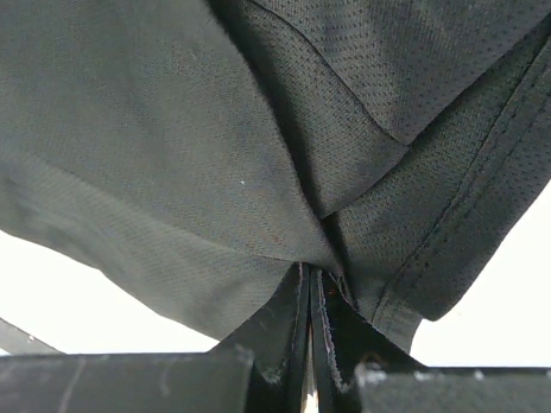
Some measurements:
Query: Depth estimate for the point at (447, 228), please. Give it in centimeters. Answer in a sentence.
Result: The z-distance from the camera to the point at (447, 228) is 10.5 cm.
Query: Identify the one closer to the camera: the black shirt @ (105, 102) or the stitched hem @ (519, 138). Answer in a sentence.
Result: Of the stitched hem @ (519, 138) and the black shirt @ (105, 102), the one nearer the lens is the stitched hem.
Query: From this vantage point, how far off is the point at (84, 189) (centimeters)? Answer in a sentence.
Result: The camera is separated from the point at (84, 189) by 18.2 cm.
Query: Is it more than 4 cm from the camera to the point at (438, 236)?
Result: yes
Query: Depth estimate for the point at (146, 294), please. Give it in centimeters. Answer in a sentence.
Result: The point at (146, 294) is at a depth of 20.9 cm.
